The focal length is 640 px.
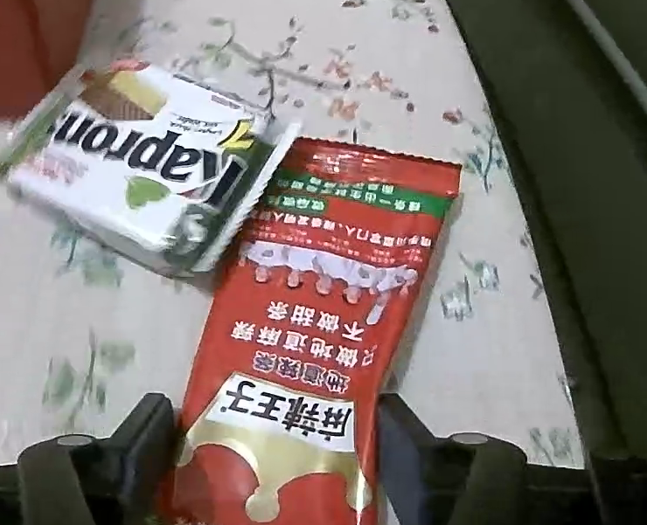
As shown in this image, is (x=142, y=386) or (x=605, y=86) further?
(x=605, y=86)

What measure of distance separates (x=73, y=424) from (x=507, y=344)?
122 millimetres

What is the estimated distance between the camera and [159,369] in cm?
16.9

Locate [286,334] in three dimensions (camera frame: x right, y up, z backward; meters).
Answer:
(-0.009, -0.017, -0.159)

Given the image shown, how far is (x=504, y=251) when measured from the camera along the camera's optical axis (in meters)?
0.197

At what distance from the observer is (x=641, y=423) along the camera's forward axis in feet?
0.950

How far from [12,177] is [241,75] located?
8.6cm

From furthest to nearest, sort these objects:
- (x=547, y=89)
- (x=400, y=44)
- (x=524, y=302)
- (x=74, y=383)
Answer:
(x=547, y=89) > (x=400, y=44) > (x=524, y=302) > (x=74, y=383)

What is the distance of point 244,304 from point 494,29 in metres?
0.288

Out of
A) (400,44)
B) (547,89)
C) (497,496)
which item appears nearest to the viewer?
(497,496)

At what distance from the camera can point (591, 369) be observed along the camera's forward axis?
1.085ft

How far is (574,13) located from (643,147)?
0.251 feet

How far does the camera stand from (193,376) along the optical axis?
0.151 meters

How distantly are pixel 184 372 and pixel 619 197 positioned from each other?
219 millimetres

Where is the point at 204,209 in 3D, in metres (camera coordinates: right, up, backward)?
(-0.032, 0.014, -0.173)

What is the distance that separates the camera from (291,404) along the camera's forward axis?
5.58 inches

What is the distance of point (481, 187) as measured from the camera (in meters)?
0.208

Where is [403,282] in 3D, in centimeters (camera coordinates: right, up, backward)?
(2.1, -0.5, -17.2)

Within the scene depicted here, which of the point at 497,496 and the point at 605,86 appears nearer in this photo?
the point at 497,496

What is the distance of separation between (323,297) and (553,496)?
0.093 meters

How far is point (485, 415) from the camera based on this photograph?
6.73 inches

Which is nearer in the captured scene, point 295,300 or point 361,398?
point 361,398

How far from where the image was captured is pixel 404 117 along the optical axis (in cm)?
21.7
